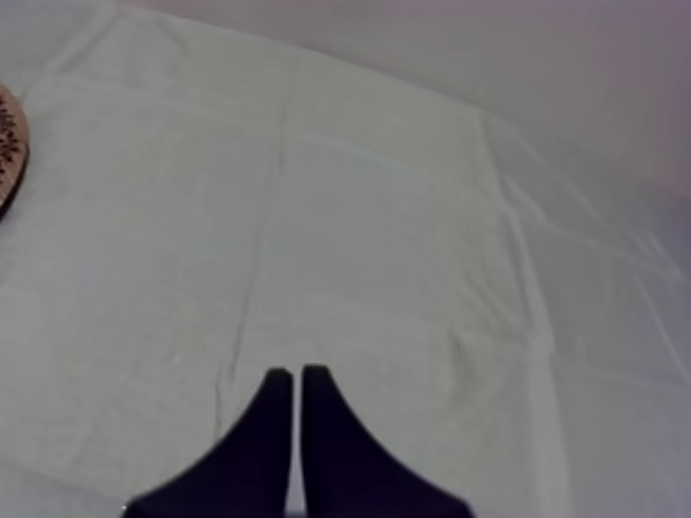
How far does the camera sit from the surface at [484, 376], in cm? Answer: 34.0 cm
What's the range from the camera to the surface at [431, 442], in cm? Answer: 29.4 cm
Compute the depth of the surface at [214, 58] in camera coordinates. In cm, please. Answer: 52.4 cm
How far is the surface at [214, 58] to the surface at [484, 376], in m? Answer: 0.412 m
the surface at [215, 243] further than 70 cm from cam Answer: no
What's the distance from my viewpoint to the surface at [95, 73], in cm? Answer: 45.0 cm
